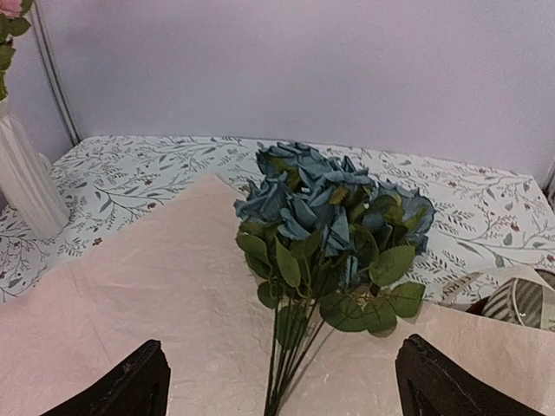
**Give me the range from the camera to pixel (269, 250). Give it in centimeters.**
Around 28.7cm.

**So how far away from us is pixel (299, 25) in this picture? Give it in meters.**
About 0.409m from the camera.

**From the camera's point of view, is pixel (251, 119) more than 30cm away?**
yes

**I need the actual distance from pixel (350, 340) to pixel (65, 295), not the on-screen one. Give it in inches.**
It's about 13.8in.

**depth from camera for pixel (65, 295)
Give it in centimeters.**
Approximately 30.5cm.

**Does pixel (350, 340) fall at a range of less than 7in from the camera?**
no

